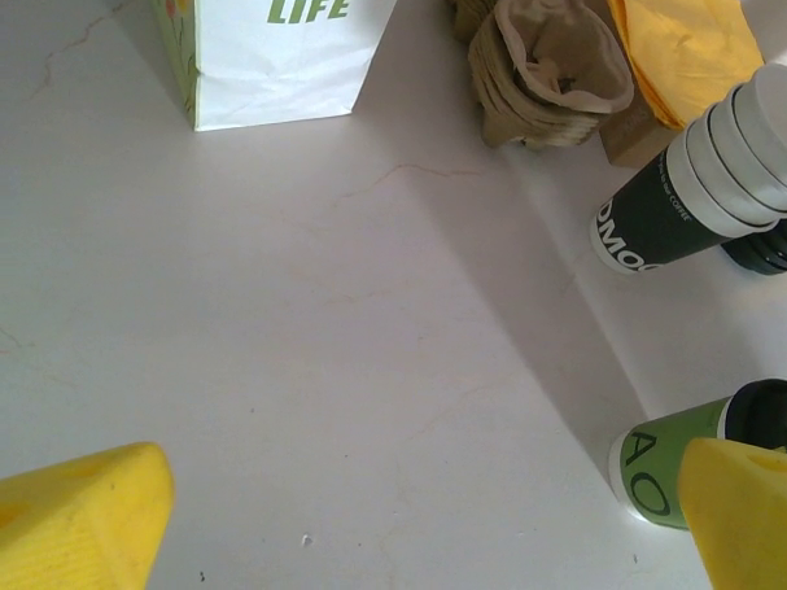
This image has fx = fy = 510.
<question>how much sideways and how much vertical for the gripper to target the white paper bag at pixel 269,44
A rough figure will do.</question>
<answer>8 cm to the left and 7 cm up</answer>
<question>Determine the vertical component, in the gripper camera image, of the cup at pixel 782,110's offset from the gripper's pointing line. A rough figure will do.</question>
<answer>3 cm up</answer>
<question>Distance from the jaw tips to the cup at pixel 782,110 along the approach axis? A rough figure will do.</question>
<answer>around 23 cm</answer>
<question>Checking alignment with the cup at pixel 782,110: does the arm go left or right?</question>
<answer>right</answer>
